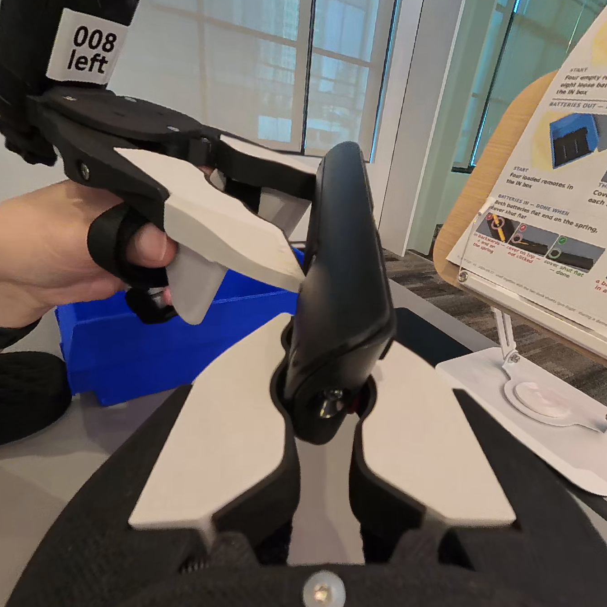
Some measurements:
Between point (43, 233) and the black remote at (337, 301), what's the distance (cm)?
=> 16.1
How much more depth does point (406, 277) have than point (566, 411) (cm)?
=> 265.9
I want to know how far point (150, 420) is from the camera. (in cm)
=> 8.5
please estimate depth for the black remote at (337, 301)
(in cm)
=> 8.9
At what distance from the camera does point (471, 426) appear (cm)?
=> 7.7
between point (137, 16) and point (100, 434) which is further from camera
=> point (137, 16)
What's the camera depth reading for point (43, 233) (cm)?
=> 18.3
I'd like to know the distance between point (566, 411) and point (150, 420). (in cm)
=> 47.5
